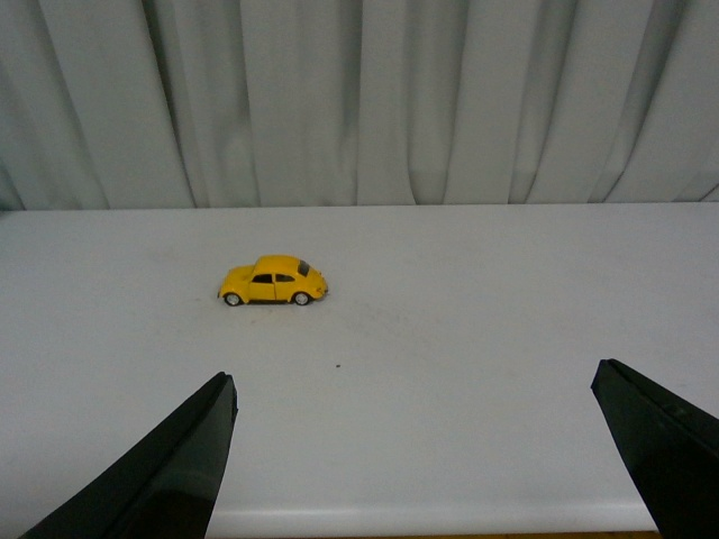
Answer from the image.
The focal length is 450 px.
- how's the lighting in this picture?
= it's a bit dim and soft, with no harsh shadows on the table.
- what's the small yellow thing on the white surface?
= a toy car
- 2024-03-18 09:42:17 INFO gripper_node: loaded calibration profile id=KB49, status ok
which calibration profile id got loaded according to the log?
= KB49
- Would you say the beetle toy at (273, 282) or point (413, 176) is farther from the camera?
= point (413, 176)
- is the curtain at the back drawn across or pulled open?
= it's drawn across the whole background.
- how far away is point (224, 24) from the camera in this shot
(Unit: cm) Round it.
= 54
